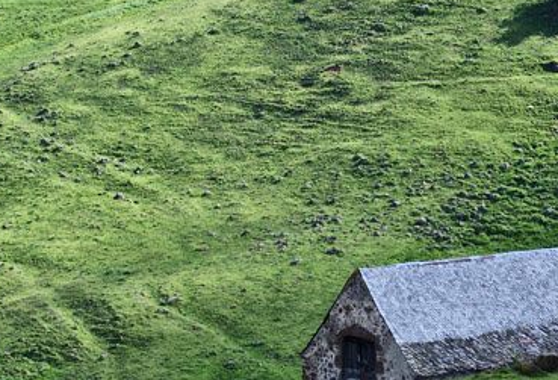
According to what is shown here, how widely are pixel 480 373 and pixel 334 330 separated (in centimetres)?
677

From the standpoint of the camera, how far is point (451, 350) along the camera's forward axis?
69.7 meters

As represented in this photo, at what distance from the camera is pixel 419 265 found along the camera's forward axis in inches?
2896

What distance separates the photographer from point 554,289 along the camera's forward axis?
2936 inches

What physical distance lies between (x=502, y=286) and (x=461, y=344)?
489cm

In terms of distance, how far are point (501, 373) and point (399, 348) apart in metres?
4.26

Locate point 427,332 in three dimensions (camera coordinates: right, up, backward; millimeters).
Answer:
(6101, -5853, -70010)

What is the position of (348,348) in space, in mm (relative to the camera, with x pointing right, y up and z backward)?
(2929, -6690, -71705)

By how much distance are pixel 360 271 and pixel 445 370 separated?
5.69m

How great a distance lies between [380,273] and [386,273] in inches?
14.4

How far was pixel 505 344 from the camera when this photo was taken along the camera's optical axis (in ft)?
233

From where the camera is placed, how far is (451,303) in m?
71.9

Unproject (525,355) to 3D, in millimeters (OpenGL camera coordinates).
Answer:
(10229, -6841, -70442)

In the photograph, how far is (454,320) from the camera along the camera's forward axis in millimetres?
71235

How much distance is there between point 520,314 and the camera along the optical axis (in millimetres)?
72657

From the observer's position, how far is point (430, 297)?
236 feet

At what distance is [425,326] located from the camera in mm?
70328
